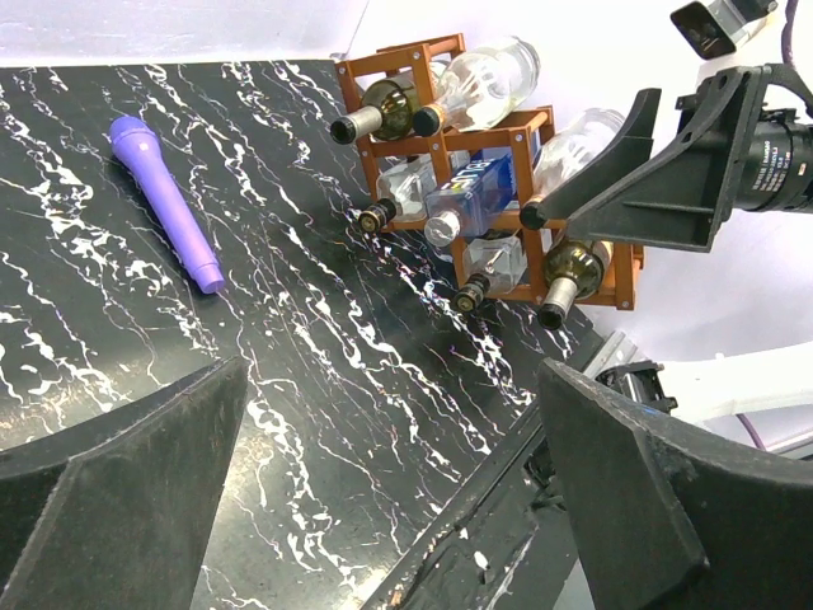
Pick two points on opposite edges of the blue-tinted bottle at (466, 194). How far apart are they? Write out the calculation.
Actual size ≈ 7.1 cm
Edges: (453, 178), (491, 225)
Size in the image = √((491 − 453)² + (225 − 178)²) = 60 px
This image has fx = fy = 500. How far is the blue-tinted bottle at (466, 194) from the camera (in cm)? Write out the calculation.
Depth = focal length × actual size / size in the image = 500 × 7.1 / 60 = 59.2 cm
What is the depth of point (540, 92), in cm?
80.3
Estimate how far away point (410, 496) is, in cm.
50.0
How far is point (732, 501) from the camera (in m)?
0.065
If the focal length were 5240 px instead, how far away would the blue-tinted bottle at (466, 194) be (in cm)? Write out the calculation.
Depth = focal length × actual size / size in the image = 5240 × 7.1 / 60 = 620.1 cm
